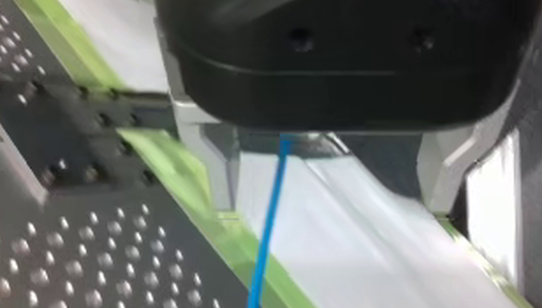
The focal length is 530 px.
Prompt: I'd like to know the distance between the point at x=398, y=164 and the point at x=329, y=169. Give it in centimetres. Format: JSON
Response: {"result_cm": 10.2}

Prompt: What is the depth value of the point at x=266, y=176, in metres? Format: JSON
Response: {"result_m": 0.492}

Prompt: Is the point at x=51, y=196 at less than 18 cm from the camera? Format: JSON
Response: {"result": false}

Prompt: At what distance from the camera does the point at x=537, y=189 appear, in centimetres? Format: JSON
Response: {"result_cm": 65.1}

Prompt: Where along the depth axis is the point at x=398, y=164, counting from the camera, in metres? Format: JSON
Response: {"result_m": 0.661}

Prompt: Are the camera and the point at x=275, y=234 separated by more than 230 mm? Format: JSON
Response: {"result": true}

